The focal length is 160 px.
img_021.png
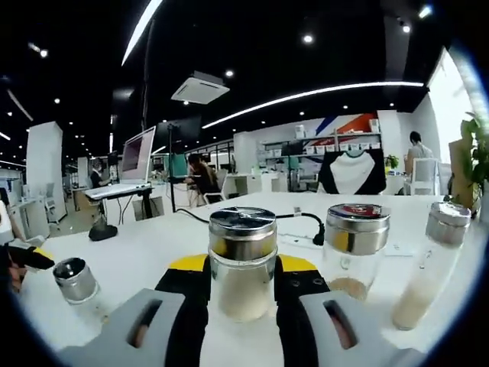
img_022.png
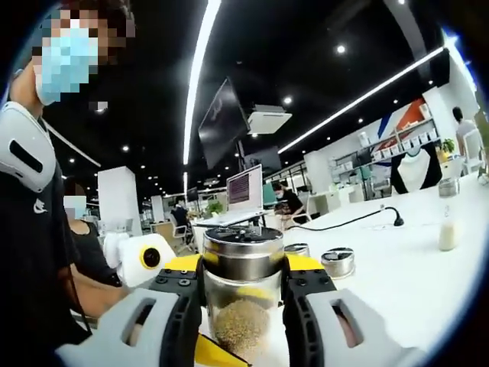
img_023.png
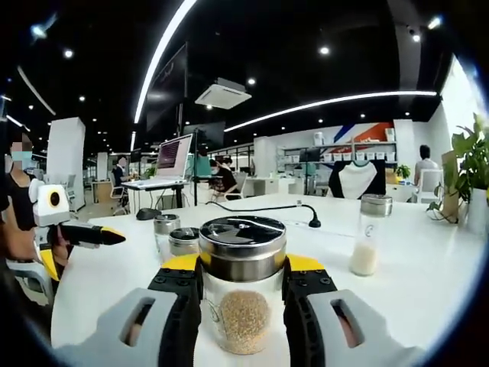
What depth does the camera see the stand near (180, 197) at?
~35.6 inches
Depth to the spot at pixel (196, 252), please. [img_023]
~6.0 inches
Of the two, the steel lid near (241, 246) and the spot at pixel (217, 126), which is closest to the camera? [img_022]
the steel lid near (241, 246)
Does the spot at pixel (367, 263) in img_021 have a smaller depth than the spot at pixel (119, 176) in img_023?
yep
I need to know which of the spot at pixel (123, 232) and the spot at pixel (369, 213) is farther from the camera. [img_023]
the spot at pixel (123, 232)
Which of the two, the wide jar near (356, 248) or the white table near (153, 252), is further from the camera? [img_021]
the white table
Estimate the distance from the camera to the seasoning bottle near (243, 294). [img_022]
~3.1 inches
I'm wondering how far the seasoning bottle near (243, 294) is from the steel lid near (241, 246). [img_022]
~1.3 inches
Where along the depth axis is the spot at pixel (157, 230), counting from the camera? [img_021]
~16.0 inches
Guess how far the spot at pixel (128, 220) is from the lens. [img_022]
~126.6 inches
